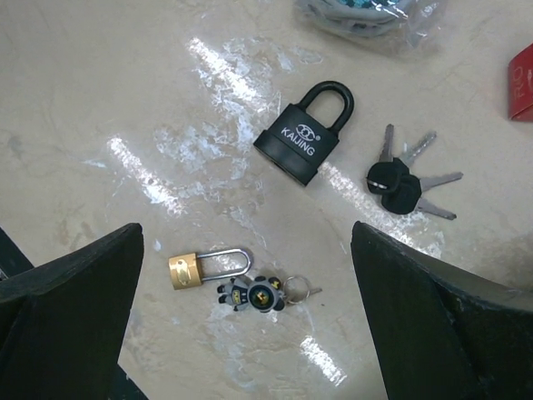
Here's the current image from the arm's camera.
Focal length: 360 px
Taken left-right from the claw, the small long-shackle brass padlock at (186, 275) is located 0.054 m to the left.
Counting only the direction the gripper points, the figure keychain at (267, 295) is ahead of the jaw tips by 0.037 m.
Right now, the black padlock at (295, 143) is 0.155 m from the gripper tips.
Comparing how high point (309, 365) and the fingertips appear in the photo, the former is lower.
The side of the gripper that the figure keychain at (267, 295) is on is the right.
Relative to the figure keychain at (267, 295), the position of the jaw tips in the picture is higher.
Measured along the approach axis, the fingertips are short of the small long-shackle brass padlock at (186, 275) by 0.060 m.
